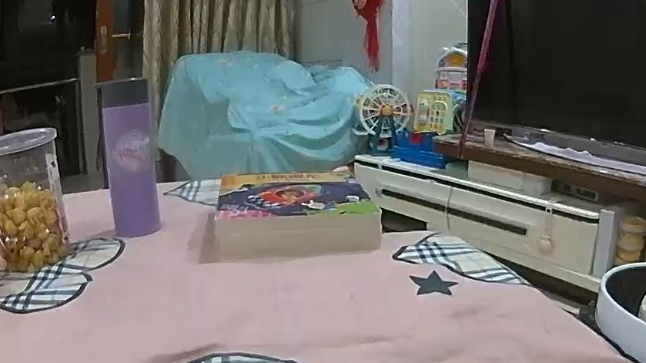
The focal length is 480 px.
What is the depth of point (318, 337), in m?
0.35
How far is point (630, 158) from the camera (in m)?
1.35
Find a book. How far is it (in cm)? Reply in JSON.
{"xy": [264, 213], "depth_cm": 49.1}
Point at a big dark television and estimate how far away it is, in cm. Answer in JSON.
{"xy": [610, 42], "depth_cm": 129.0}
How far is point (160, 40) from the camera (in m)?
2.33
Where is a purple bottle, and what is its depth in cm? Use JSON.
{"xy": [123, 99], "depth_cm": 50.2}
